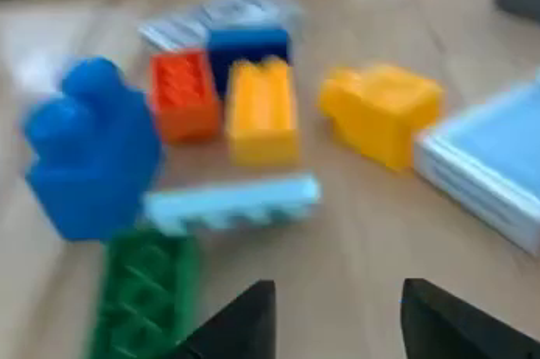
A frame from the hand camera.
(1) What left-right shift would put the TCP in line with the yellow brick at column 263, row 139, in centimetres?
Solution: 2.3 centimetres left
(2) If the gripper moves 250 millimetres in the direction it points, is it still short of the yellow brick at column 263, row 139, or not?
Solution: no
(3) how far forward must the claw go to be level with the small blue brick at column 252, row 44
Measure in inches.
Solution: 7.7 inches
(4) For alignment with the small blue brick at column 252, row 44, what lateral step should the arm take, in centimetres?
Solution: 3.1 centimetres left
